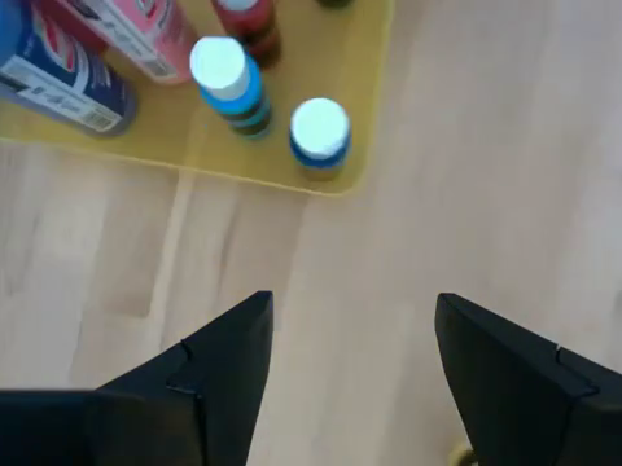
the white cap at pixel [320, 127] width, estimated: 2.8 centimetres
